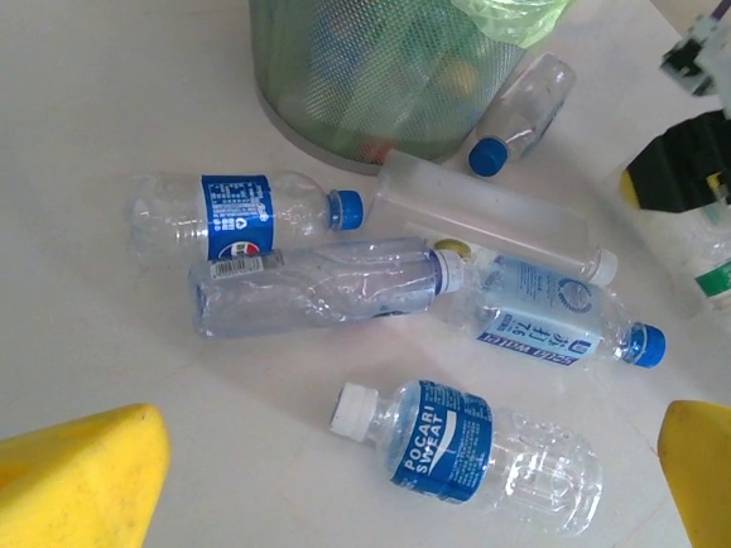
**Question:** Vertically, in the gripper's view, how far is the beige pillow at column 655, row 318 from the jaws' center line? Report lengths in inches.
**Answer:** not visible

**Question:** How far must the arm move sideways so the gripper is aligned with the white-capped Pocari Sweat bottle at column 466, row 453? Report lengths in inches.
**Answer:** right by 1.3

